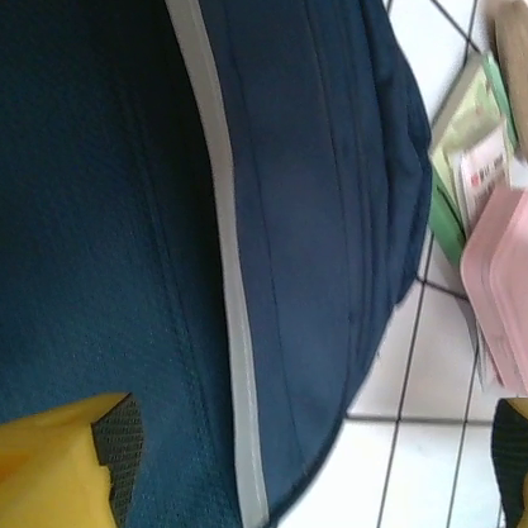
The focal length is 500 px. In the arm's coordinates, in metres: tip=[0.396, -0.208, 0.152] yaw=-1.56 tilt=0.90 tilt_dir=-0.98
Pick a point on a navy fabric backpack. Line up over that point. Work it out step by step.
Navy fabric backpack: at (242, 171)
Where the gripper would land: (157, 362)
Gap right in the image: about 0.021 m
Gap up in the image: about 0.053 m
Image right, in the arm's axes = (cos(yaw), sin(yaw)) = (cos(-1.56), sin(-1.56)) = (0.011, -1.000)
Image up, in the arm's axes = (-sin(yaw), cos(yaw)) = (1.000, 0.011)
Move = gap right * image right + gap up * image up = 0.021 * (0.011, -1.000) + 0.053 * (1.000, 0.011) = (0.053, -0.020) m
Goal = tip + move = (0.396, -0.208) + (0.053, -0.020) = (0.449, -0.228) m
Length of the move = sqrt(0.053^2 + (-0.020)^2) = 0.057 m
Lined up to begin with (within 0.02 m)? 0.057 >= 0.02, so no
